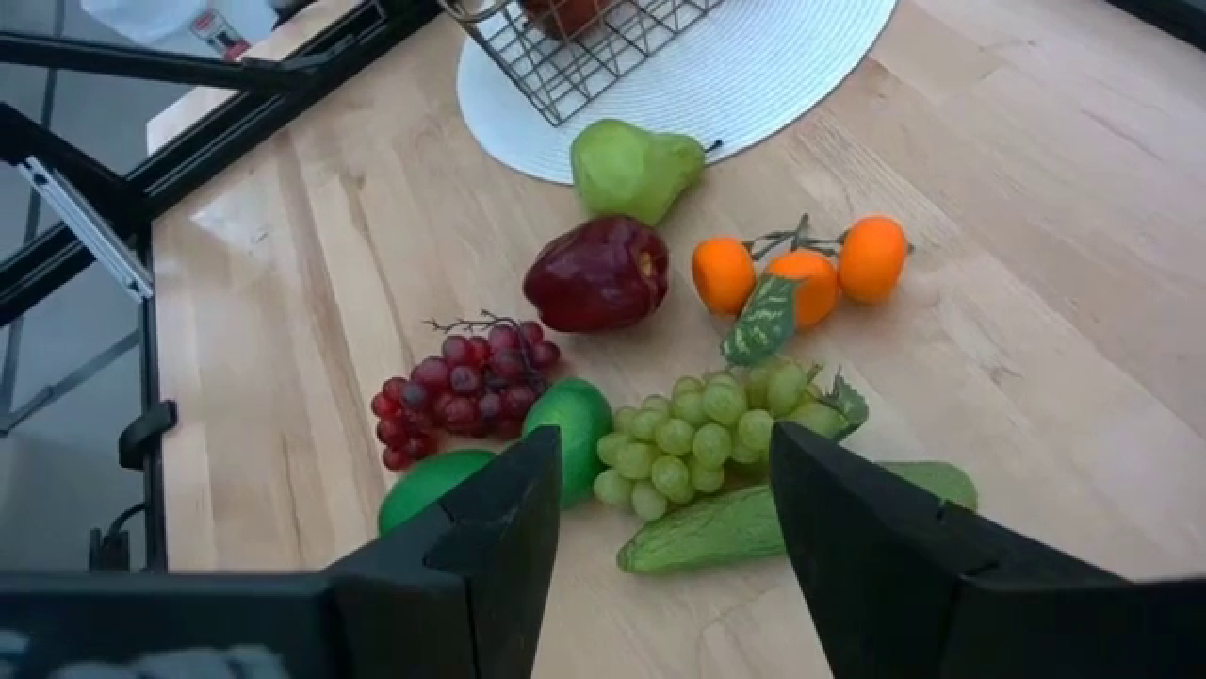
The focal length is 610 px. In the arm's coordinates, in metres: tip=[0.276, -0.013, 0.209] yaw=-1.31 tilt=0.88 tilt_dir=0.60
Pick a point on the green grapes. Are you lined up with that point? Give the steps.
Green grapes: pixel (707, 438)
Spot straight below the gripper: (798, 567)
Offset right in the image ≈ -0.028 m
Offset up in the image ≈ 0.051 m
Image right, in the arm's axes = (cos(yaw), sin(yaw)) = (cos(-1.31), sin(-1.31)) = (0.258, -0.966)
Image up, in the arm's axes = (-sin(yaw), cos(yaw)) = (0.966, 0.258)
Move = offset right · image right + offset up · image up = -0.028 · (0.258, -0.966) + 0.051 · (0.966, 0.258) = (0.042, 0.040) m
New position = tip + move = (0.276, -0.013) + (0.042, 0.040) = (0.318, 0.027) m
Distance to move = √(0.042² + 0.040²) = 0.058 m
Lined up (within 0.02 m)? 0.058 ≥ 0.02, so no
